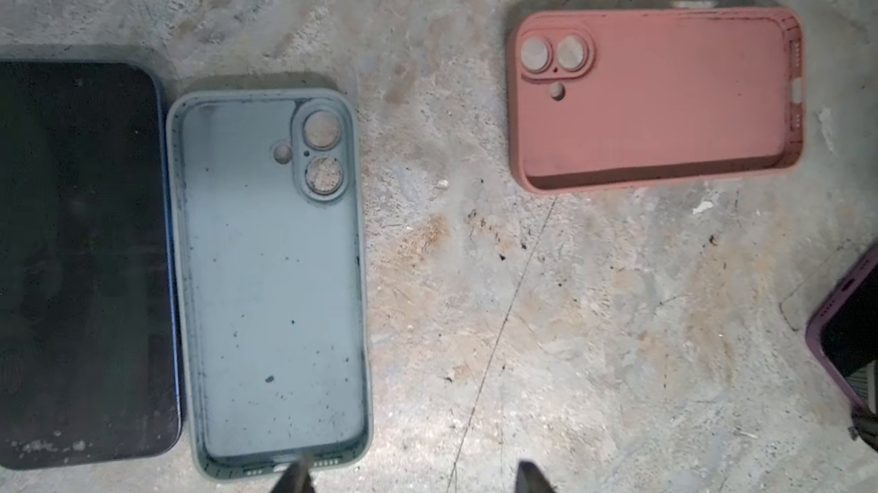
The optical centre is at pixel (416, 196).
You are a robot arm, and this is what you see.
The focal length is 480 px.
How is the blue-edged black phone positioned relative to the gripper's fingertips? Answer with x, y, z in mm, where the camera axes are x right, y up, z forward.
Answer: (-130, 33, 88)
